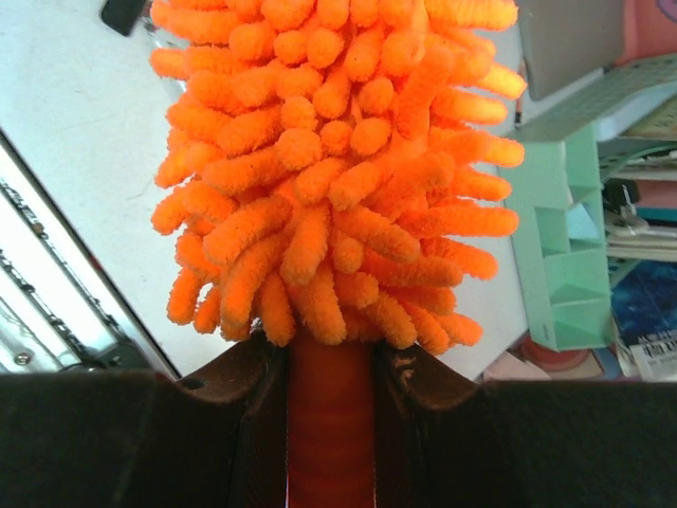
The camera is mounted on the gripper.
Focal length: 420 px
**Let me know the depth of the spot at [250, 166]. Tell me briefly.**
Approximately 3.7 inches.

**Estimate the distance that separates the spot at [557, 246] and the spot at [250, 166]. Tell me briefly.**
21.7 inches

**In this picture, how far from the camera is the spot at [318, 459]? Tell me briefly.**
The camera is 4.1 inches from the spot at [318, 459].

